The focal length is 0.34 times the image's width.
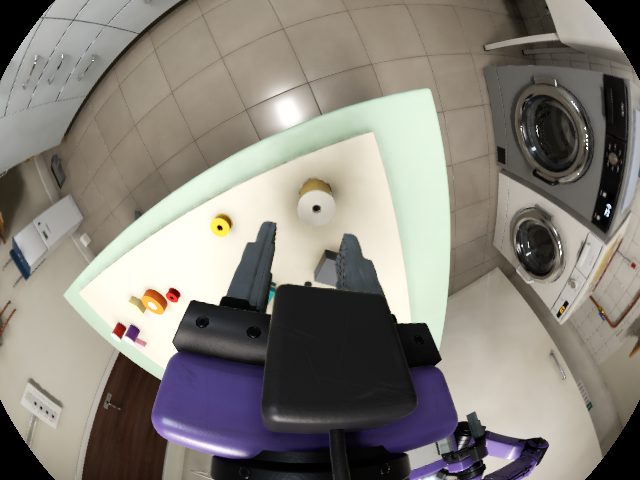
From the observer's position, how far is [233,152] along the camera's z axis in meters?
0.916

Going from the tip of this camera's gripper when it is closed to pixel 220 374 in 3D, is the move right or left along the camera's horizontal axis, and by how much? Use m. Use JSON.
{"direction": "left", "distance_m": 0.018}

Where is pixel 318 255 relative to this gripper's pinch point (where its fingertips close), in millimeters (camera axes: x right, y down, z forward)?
(7, 16, 97)

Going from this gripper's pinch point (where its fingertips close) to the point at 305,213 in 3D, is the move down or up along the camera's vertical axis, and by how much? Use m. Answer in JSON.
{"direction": "up", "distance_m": 0.025}

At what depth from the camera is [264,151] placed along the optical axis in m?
0.197

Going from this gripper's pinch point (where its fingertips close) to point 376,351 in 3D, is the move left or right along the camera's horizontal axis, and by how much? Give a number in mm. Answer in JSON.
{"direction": "right", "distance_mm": 21}

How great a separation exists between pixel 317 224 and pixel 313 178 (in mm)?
49

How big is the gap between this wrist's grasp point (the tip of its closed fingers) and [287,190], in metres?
0.077

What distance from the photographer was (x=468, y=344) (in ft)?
3.899

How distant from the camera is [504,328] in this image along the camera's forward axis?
1077 millimetres

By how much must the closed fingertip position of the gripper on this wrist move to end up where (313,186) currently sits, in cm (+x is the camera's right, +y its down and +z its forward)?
(0.4, -4.9, 2.3)

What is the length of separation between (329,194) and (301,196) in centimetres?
2.4

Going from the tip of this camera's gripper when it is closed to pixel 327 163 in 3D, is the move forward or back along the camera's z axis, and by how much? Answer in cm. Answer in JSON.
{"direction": "forward", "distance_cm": 3.8}

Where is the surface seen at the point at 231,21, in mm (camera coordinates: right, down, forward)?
(-399, -986, 550)

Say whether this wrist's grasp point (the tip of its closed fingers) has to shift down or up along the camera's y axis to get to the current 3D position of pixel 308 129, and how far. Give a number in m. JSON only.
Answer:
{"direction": "up", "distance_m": 0.109}

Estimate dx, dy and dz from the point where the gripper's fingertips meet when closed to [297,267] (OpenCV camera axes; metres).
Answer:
(-0.019, 0.031, 0.105)

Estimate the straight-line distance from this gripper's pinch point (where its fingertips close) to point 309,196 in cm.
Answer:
3.9

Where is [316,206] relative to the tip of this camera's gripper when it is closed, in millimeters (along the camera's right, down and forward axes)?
(6, -32, 32)

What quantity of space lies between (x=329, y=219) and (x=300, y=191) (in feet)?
0.138

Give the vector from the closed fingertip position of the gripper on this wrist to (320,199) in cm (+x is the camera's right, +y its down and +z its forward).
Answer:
(1.0, -3.5, 1.4)
